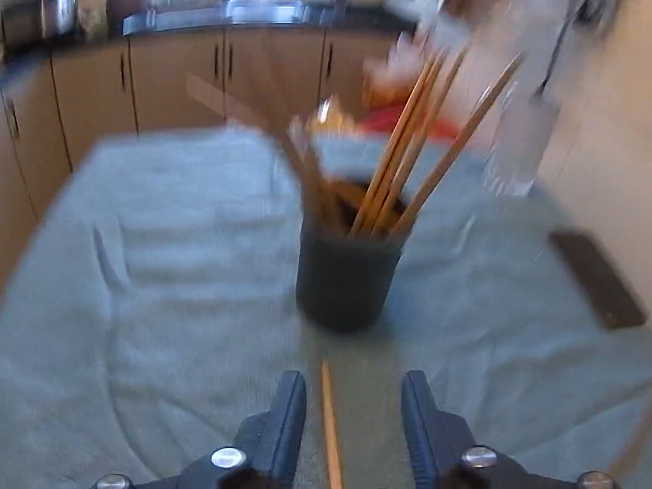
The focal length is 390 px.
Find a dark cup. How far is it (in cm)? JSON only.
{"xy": [345, 275], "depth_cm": 26.2}
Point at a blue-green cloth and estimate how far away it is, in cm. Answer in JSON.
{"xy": [147, 324], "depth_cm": 28.6}
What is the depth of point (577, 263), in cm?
42.9
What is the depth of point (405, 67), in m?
1.14
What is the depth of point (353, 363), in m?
0.29
